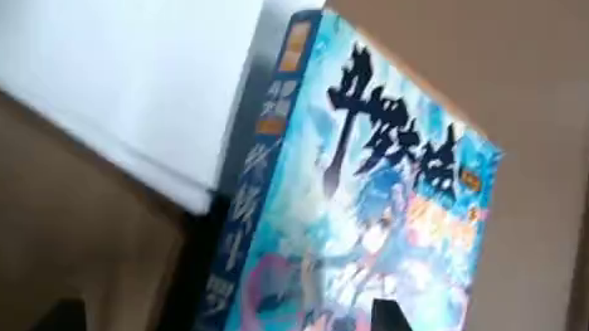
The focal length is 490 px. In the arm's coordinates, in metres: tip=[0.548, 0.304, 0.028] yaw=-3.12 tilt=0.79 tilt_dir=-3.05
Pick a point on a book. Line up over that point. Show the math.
Book: pixel (360, 204)
Where the gripper would land: (231, 306)
Error right in the picture: about 0.052 m
Error up in the picture: about 0.027 m
Picture right, in the arm's axes = (cos(yaw), sin(yaw)) = (cos(-3.12), sin(-3.12)) = (-1.000, -0.022)
Picture up, in the arm's axes = (-sin(yaw), cos(yaw)) = (0.022, -1.000)
Move = error right * picture right + error up * picture up = 0.052 * (-1.000, -0.022) + 0.027 * (0.022, -1.000) = (-0.051, -0.028) m
Target = tip + move = (0.548, 0.304) + (-0.051, -0.028) = (0.497, 0.276) m
Length of the move = sqrt((-0.051)^2 + (-0.028)^2) = 0.058 m
Lined up to begin with (within 0.02 m)? 0.058 >= 0.02, so no
